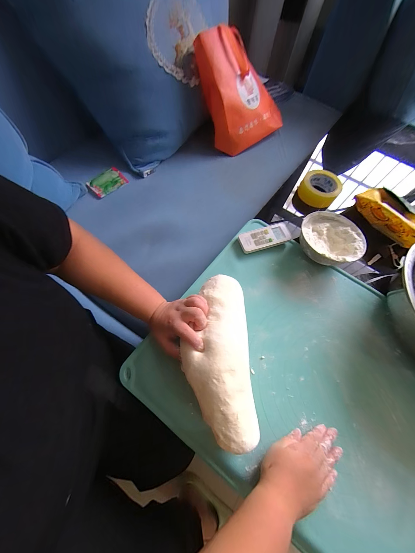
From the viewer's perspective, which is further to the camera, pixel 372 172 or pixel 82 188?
pixel 372 172

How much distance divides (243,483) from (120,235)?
0.602 meters

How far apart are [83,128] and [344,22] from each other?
111.8 cm

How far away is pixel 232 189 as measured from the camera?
2.134ft

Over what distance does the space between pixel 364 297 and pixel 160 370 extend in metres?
0.484

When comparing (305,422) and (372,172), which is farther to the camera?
(372,172)

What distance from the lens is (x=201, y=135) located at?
69.9 centimetres

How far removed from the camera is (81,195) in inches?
23.94

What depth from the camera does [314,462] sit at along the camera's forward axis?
29.5 cm

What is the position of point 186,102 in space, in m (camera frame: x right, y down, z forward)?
(-0.073, -0.605, 0.680)

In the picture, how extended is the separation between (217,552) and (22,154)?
2.768 ft

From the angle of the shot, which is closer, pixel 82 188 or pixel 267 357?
pixel 267 357

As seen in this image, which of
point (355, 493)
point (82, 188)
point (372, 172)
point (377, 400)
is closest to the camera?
point (355, 493)

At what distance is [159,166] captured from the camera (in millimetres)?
675

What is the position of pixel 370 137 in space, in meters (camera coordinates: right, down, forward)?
(0.752, -0.641, 0.901)

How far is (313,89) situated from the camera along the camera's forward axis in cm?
102.1

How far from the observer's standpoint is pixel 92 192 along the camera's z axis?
61.5cm

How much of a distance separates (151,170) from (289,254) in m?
0.524

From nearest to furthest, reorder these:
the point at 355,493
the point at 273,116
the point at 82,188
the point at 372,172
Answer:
the point at 355,493 < the point at 82,188 < the point at 273,116 < the point at 372,172

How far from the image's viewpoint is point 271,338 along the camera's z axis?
0.404 meters

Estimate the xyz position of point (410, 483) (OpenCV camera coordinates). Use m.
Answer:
(0.333, 0.339, 0.320)

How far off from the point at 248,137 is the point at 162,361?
2.611ft

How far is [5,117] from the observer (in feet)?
1.502
